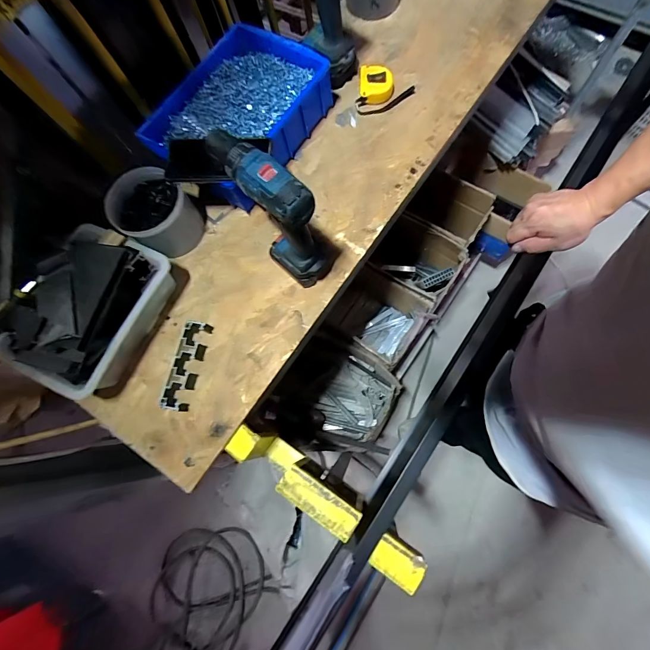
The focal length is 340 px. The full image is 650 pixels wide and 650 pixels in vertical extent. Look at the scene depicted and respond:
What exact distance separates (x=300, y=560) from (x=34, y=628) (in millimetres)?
672

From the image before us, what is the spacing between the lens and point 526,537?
119.4 centimetres

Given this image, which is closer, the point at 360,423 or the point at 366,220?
the point at 366,220

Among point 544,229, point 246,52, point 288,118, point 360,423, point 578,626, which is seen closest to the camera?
point 544,229

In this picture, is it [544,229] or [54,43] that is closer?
[544,229]

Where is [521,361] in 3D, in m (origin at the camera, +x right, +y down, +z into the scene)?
(0.236, 0.044, 0.383)

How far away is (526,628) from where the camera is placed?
114.0 centimetres

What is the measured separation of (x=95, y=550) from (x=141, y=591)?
0.229 m

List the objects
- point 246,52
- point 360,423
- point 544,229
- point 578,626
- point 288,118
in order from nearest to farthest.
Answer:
point 544,229 < point 288,118 < point 246,52 < point 360,423 < point 578,626

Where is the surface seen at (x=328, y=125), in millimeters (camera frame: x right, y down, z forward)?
(10, -374, 639)

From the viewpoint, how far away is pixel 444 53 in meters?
0.657

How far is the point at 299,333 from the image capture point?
1.802ft

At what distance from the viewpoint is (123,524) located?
1237 mm

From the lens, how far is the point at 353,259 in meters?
0.571

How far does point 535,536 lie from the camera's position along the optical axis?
1.196m

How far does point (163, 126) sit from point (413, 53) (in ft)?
1.617

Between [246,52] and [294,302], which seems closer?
[294,302]

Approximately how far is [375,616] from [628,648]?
90.9cm

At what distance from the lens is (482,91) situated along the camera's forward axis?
623mm

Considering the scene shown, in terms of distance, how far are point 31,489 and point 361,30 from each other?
978mm

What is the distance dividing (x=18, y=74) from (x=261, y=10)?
134.0 cm

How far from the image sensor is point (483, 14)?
26.52 inches

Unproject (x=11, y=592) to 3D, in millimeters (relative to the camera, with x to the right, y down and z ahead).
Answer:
(-922, 793, 1077)
